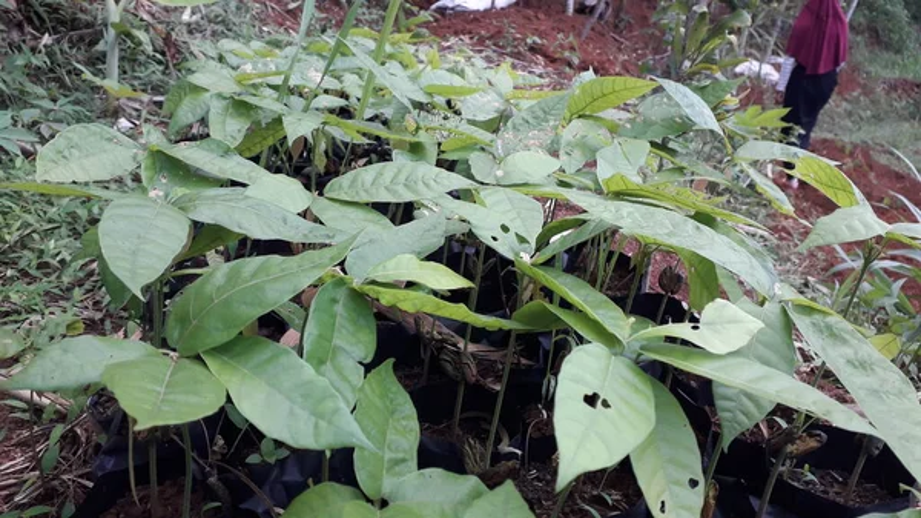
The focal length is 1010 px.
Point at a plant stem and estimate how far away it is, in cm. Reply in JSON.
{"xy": [504, 377], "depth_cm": 96.3}
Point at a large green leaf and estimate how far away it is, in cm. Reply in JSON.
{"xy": [760, 383], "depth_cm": 72.4}
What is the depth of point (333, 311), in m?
0.773
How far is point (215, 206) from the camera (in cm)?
80.7
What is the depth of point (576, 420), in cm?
66.9
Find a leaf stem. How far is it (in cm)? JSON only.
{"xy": [468, 331], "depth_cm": 100.5}
